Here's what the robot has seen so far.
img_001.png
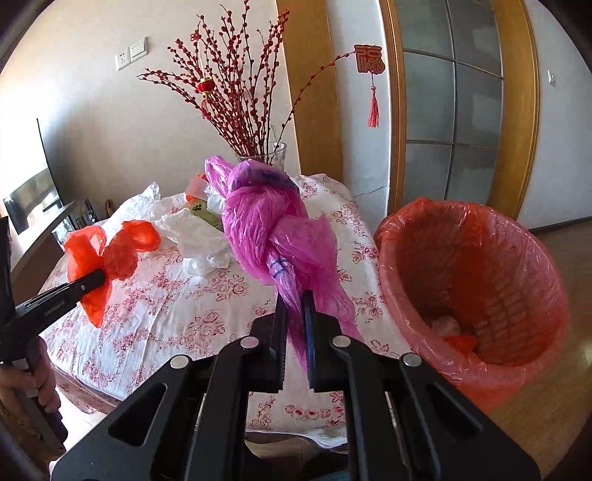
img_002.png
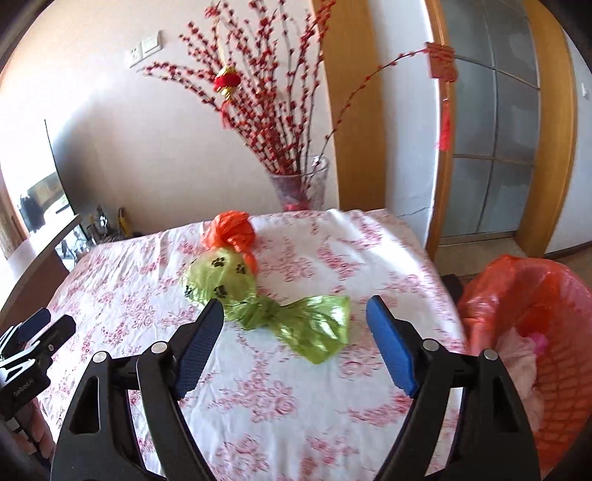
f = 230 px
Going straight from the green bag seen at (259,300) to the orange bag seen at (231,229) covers 10.5 centimetres.
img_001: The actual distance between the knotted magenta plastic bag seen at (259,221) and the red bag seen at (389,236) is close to 18.6 centimetres.
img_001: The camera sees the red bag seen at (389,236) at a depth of 25.2 centimetres.
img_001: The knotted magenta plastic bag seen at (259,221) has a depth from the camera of 11.9 centimetres.
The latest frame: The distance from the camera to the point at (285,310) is 20.6 centimetres.
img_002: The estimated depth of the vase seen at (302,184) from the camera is 44.5 centimetres.
